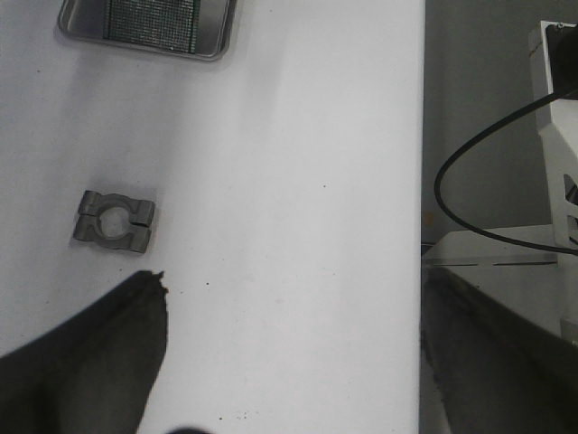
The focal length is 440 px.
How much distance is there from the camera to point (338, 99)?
0.390m

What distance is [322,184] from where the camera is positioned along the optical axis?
0.364m

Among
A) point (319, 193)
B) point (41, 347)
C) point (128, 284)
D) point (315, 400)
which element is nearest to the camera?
point (41, 347)

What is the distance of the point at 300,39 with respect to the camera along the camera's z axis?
40.5 cm

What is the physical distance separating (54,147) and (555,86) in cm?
43.2

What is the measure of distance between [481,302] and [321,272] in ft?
0.832

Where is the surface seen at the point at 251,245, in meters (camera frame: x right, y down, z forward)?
(-0.030, 0.038, 0.344)

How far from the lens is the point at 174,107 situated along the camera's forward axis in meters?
0.372

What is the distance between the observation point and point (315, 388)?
1.045 feet

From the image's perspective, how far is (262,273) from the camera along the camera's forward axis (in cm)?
33.9

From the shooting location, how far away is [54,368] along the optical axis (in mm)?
68

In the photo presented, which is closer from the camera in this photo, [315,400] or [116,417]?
[116,417]

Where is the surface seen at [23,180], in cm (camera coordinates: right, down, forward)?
(-20.3, -1.3, 34.1)

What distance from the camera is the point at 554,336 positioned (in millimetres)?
79

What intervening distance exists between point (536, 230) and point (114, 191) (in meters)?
0.703

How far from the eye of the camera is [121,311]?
90mm

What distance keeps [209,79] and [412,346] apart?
0.893ft

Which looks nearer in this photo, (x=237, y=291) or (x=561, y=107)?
(x=237, y=291)

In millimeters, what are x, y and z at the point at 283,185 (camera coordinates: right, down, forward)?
(-5, -9, 361)

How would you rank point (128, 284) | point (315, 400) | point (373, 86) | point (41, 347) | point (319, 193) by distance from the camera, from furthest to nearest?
point (373, 86) > point (319, 193) > point (315, 400) > point (128, 284) > point (41, 347)

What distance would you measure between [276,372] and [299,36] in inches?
11.24

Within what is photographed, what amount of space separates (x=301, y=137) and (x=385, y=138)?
0.073 m
